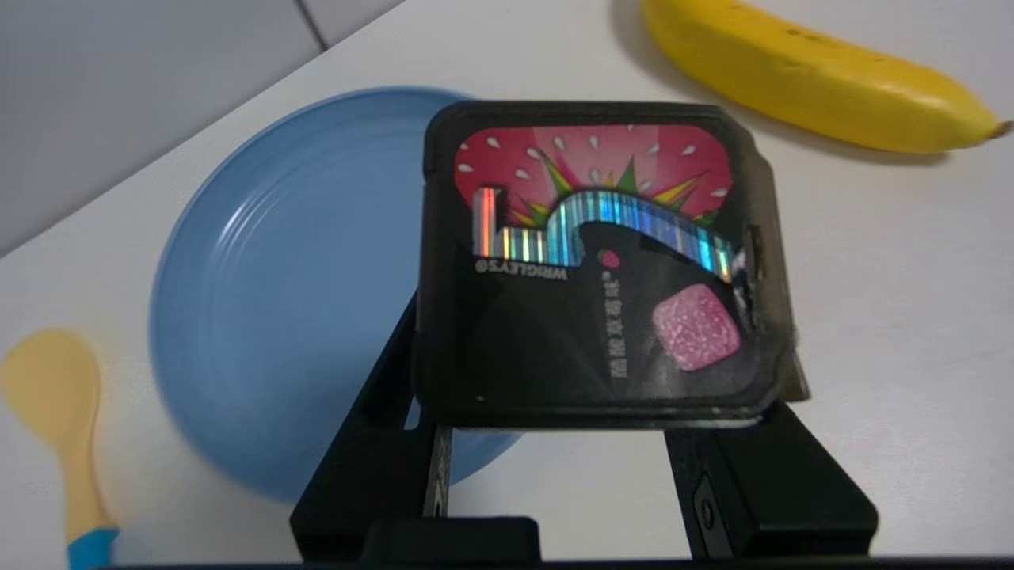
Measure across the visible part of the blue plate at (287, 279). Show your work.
Actual span ≈ 19.9 cm
Edges: (192, 444), (387, 89)
Span in the image = √((387 - 192)² + (444 - 89)²) = 405 px
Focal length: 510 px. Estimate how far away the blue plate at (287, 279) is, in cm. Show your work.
Distance from the camera = focal length × actual span / span in the image = 510 × 19.9 / 405 = 25.1 cm
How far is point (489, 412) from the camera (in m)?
0.075
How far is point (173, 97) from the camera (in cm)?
28.7
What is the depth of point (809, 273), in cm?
23.2
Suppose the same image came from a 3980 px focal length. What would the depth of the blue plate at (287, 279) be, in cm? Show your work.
Distance from the camera = focal length × actual span / span in the image = 3980 × 19.9 / 405 = 195.6 cm
